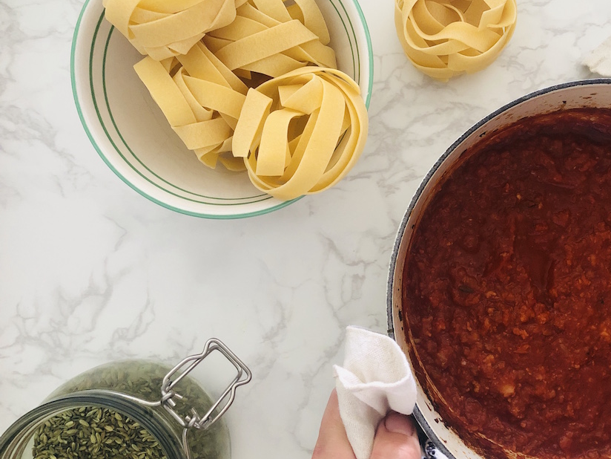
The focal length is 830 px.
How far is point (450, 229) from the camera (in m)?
0.487
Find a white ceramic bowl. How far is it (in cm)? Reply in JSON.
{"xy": [135, 105], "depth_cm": 46.5}
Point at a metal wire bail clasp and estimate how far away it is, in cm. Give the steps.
Location: (219, 402)
Edges: (172, 415), (236, 356)
Size in pixels = √((236 − 172)² + (415 − 356)²) = 87 px
True size ≈ 4.9 cm
Distance from the camera = focal length × true size / size in pixels = 830 × 4.9 / 87 = 46.7 cm
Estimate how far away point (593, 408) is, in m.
0.493
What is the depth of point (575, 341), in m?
0.494
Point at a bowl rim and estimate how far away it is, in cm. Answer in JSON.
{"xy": [96, 30], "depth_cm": 43.2}
